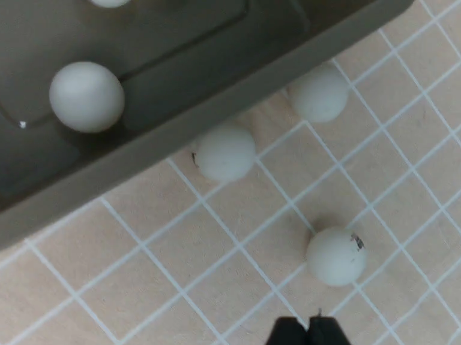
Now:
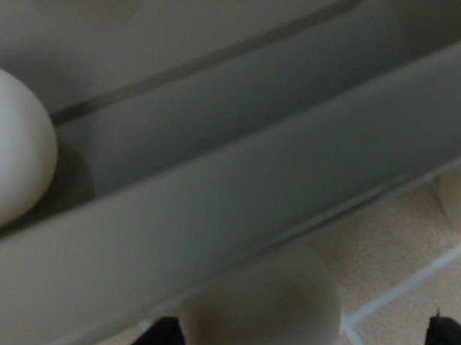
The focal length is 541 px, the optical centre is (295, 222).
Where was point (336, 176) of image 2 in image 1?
[254, 94]
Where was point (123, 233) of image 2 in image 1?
[208, 112]
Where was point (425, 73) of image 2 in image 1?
[273, 65]
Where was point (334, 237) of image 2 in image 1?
[246, 122]
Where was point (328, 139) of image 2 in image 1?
[251, 85]
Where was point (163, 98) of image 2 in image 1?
[163, 66]
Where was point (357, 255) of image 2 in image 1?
[257, 129]
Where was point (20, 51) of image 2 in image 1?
[95, 49]
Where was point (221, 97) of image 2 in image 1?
[188, 63]
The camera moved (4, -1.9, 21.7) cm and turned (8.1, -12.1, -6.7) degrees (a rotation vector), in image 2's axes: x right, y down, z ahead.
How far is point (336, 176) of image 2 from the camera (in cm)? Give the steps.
Same point in image 1: (254, 94)
Lens distortion: small
Corrected for the turn = (254, 94) rotated by (-8.1, 12.1, 6.7) degrees = (379, 175)
Shift in x = 379 − 336 = 43 px
Pixels from centre = 379 − 295 = 84 px
Depth = (focal length × move right − pixels from centre × move ahead) / shift = (541 × 4 − 84 × 21.7) / 43 = (2164 − 1822.8) / 43 = 341.2 / 43 = 7.9 cm
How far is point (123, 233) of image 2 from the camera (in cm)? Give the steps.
Same point in image 1: (208, 112)
Lens distortion: small
Corrected for the turn = (208, 112) rotated by (-8.1, 12.1, 6.7) degrees = (332, 188)
Shift in x = 332 − 123 = 209 px
Pixels from centre = 332 − 295 = 37 px
Depth = (focal length × move right − pixels from centre × move ahead) / shift = (541 × 4 − 37 × 21.7) / 209 = (2164 − 802.9) / 209 = 1361.1 / 209 = 6.5 cm
